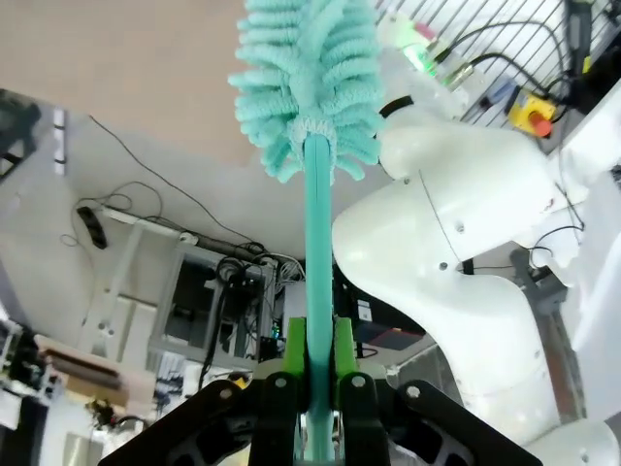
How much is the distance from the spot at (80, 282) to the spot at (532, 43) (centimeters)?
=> That's roughly 310.0 cm.
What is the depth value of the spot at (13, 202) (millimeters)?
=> Its depth is about 1731 mm.
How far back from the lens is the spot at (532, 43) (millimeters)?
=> That's 500 mm.
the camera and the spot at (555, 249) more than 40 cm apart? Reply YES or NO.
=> YES
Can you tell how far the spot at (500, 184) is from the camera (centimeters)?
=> 28.8 cm from the camera.
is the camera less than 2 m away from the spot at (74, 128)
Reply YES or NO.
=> YES
